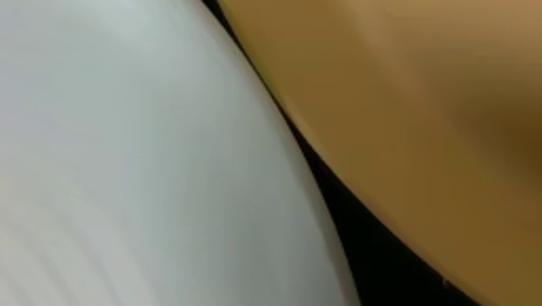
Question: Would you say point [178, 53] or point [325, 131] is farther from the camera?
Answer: point [178, 53]

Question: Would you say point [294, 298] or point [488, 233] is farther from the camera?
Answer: point [294, 298]

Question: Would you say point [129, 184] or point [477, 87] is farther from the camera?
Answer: point [129, 184]

